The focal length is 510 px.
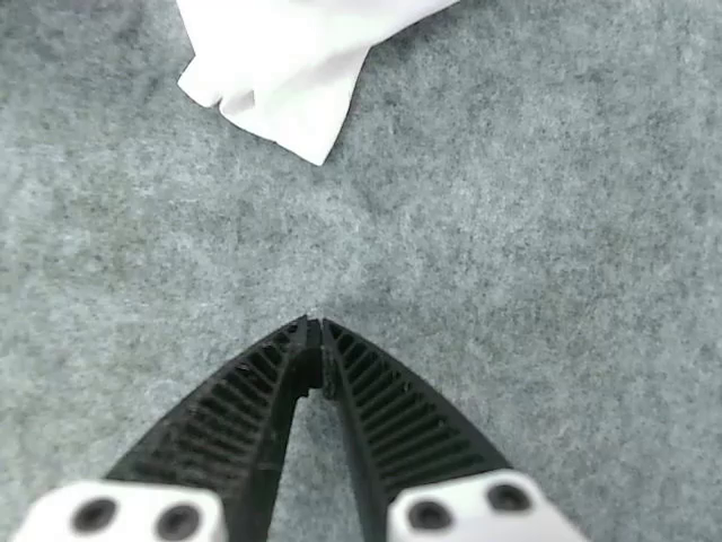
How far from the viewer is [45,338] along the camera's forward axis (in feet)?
0.410

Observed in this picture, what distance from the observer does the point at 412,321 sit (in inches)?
5.12

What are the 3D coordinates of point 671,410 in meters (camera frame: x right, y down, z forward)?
(0.084, 0.039, 0.137)

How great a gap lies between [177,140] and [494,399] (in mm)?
104

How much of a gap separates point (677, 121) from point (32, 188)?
16.9 cm

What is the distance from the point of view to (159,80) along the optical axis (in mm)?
129

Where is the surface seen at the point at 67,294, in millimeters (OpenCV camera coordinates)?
(-70, 7, 126)

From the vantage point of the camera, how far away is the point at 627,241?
138mm

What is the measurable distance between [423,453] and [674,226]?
101mm

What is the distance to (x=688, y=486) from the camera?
0.447 ft

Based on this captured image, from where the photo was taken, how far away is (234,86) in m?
0.125

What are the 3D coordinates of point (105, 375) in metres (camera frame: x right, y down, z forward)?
(-0.061, 0.027, 0.125)

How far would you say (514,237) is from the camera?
0.135 meters

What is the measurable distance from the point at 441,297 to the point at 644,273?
0.182 feet

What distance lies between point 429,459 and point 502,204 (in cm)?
7.5

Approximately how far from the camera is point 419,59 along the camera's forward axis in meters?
0.135

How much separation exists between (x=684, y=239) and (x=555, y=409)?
0.058 metres

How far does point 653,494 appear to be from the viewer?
13.5 centimetres
